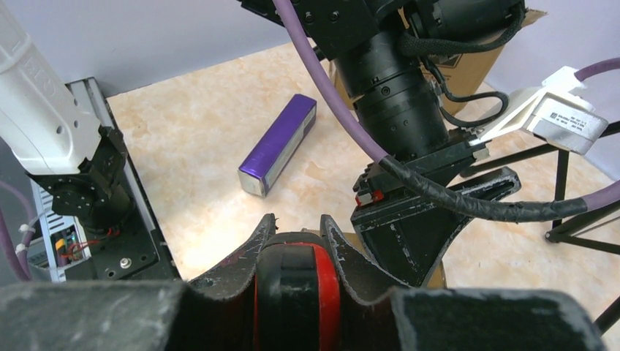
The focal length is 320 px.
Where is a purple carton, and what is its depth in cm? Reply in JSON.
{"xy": [261, 167], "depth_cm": 44.9}
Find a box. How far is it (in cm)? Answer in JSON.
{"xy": [466, 69], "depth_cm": 51.1}
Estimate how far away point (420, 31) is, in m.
0.200
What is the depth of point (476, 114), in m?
0.628
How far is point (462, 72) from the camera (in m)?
0.516
